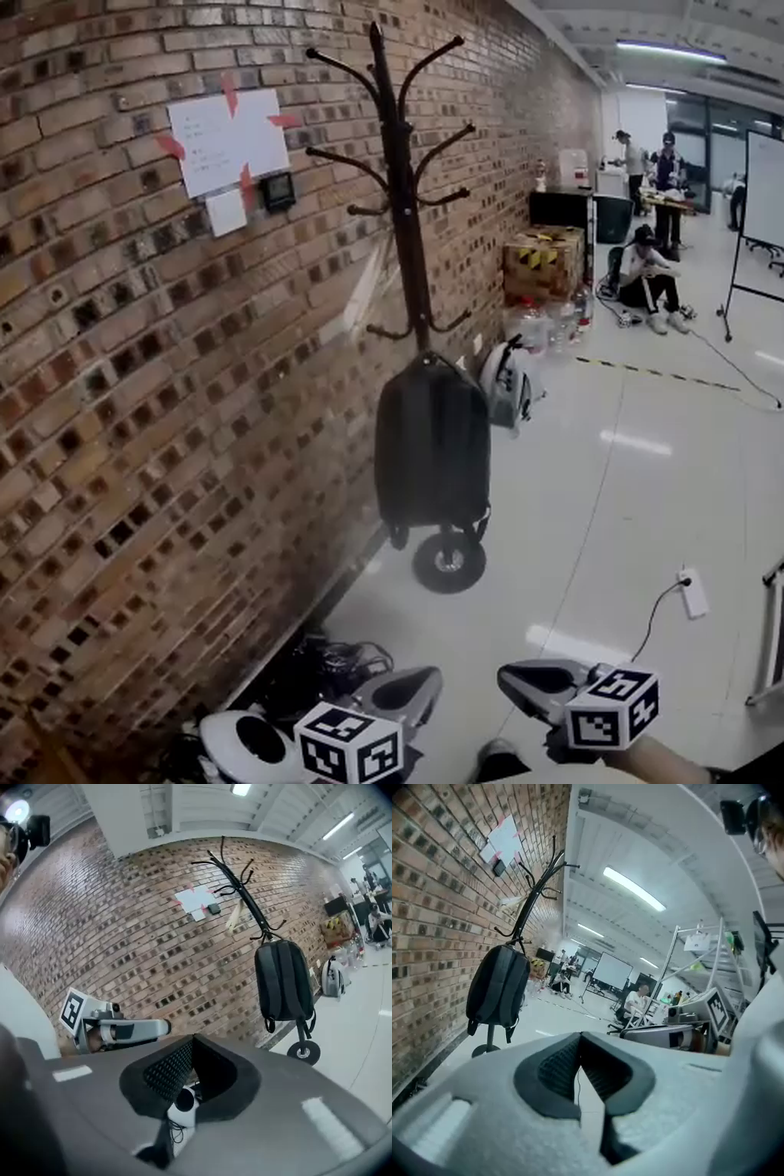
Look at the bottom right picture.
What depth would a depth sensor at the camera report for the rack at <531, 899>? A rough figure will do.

Approximately 2 feet.

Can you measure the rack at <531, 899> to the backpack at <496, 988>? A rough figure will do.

Approximately 2 feet.

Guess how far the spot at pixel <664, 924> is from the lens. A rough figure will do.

Approximately 8 feet.

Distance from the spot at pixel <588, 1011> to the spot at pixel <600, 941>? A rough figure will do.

Approximately 9 feet.

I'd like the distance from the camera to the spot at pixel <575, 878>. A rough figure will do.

Approximately 7 feet.

